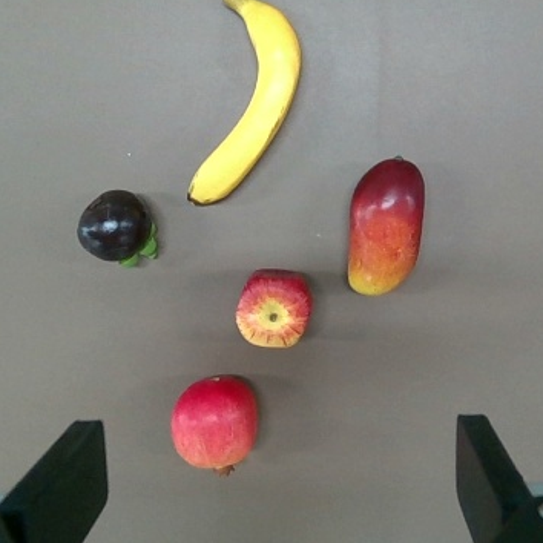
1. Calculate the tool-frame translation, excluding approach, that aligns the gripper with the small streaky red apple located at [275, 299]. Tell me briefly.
Shift 3 centimetres to the left and 4 centimetres down.
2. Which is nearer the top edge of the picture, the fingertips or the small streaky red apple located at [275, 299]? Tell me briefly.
The small streaky red apple located at [275, 299] is nearer the top of the picture than the fingertips.
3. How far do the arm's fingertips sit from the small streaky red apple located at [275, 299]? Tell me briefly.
About 33 centimetres.
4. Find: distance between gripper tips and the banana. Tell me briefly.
Looks like 36 centimetres.
